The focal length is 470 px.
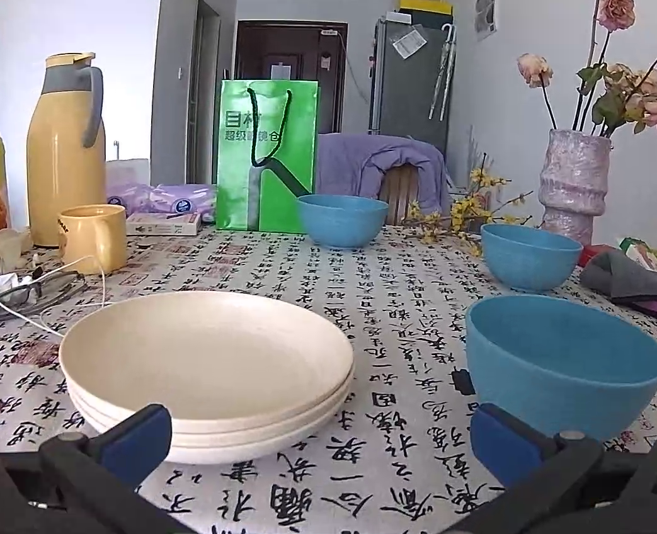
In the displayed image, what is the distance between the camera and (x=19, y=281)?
429mm

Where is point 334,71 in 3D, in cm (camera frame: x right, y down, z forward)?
(6.5, -212.8, 481.3)

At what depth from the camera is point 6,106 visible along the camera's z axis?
268.7 centimetres

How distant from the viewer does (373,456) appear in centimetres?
26.2

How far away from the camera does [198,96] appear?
405.2 centimetres

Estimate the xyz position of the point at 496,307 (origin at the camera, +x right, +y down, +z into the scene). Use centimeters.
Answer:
(12.6, 3.0, 33.7)

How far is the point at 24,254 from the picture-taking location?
59.9 cm

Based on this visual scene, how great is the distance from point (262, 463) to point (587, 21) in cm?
164.9

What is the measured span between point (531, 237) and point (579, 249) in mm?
116

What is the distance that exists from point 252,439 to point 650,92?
0.864 meters

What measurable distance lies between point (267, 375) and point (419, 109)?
3197 mm

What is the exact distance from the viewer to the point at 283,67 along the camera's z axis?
4.810 m

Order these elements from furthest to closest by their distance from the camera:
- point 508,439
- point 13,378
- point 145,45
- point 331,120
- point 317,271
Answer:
point 331,120, point 145,45, point 317,271, point 13,378, point 508,439

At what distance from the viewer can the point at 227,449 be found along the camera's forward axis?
8.71 inches

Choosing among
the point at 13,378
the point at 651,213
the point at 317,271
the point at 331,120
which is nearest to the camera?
the point at 13,378

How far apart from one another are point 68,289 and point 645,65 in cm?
134.4

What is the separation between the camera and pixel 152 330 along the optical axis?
348 mm

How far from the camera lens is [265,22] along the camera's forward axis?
15.164ft

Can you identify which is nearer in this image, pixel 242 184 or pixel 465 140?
pixel 242 184

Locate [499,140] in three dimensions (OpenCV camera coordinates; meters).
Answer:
(0.856, -0.642, 2.193)

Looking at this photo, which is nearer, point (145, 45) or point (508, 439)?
point (508, 439)

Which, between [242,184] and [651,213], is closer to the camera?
[242,184]

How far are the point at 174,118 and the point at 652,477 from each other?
3.582 m
